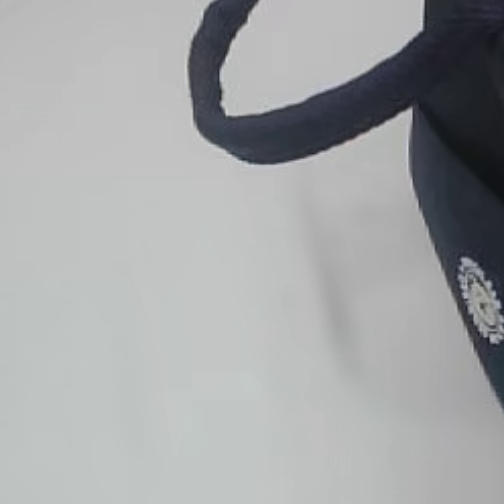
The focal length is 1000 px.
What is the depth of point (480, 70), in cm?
29.2
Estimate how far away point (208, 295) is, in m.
0.50
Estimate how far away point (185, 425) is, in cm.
45.4
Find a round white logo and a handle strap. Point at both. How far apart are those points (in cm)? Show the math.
Round white logo: at (478, 291), depth ≈ 38.4 cm
Handle strap: at (301, 129), depth ≈ 30.6 cm
Offset across the image ≈ 7.4 cm
Depth offset = 38.4 − 30.6 = 7.8 cm
Straight-line distance = √(offset across the image² + depth offset²) = √(7.4² + 7.8²) = 10.8 cm
